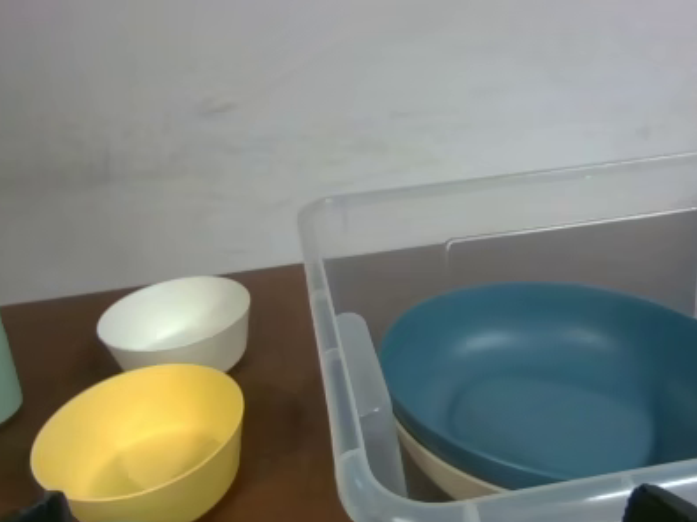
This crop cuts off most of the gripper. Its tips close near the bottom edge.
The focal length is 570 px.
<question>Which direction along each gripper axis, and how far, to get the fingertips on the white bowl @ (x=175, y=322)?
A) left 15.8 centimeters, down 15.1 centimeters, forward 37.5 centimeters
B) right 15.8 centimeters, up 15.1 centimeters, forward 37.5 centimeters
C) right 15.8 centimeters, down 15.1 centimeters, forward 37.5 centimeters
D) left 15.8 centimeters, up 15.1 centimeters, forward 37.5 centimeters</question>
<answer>A</answer>
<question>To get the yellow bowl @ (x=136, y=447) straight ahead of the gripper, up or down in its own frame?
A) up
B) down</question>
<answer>B</answer>
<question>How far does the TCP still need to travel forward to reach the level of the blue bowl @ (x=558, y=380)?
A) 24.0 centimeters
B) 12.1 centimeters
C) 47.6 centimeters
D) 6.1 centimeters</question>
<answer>A</answer>
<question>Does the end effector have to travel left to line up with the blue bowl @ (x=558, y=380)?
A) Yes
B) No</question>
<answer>B</answer>
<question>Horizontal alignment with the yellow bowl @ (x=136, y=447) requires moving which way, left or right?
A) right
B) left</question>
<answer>B</answer>
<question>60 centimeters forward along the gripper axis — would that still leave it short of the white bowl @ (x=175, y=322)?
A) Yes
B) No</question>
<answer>B</answer>
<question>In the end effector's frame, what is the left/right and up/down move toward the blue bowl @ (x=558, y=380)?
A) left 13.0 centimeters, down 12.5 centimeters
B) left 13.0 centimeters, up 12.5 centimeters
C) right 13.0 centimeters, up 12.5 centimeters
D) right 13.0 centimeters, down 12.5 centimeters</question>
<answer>D</answer>
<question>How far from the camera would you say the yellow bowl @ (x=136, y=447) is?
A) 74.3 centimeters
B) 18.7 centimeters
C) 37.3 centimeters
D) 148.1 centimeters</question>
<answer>C</answer>
